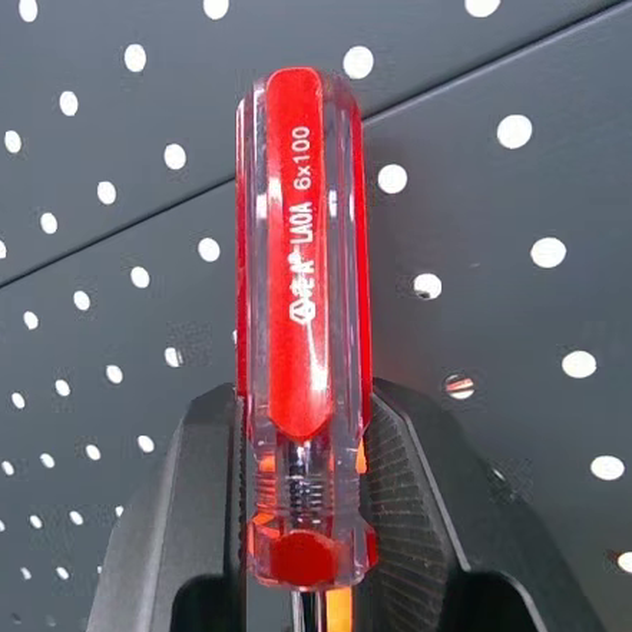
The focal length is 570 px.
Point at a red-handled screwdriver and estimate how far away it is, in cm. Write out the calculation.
Position in the image: (301, 199)
Opposite edges: (238, 379), (370, 375)
Size in pixels = √((370 − 238)² + (379 − 375)²) = 132 px
Physical size ≈ 2.2 cm
Distance from the camera = focal length × physical size / size in pixels = 570 × 2.2 / 132 = 9.5 cm
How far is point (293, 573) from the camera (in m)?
0.084
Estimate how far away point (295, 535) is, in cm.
8.4
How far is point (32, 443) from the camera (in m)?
0.223
